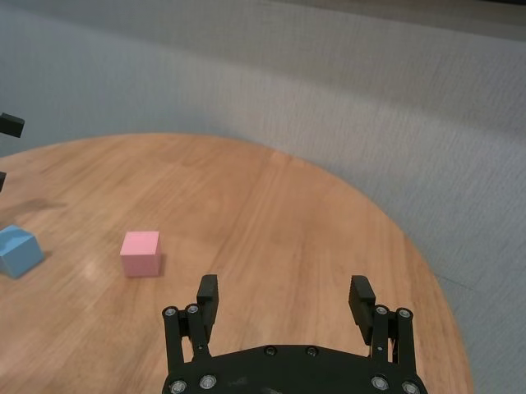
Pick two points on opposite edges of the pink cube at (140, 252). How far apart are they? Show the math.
Physical size ≈ 4.1 cm
Edges: (140, 231), (141, 276)
Apparent size = sqrt((141 - 140)^2 + (276 - 231)^2) = 45 px
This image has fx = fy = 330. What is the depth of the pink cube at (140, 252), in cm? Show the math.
Depth = focal length * physical size / apparent size = 330 * 4.1 / 45 = 30.1 cm
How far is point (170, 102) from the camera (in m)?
0.592
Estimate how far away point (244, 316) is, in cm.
27.6
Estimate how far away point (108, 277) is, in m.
0.296
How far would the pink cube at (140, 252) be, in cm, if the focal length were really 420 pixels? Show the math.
Depth = focal length * physical size / apparent size = 420 * 4.1 / 45 = 38.3 cm
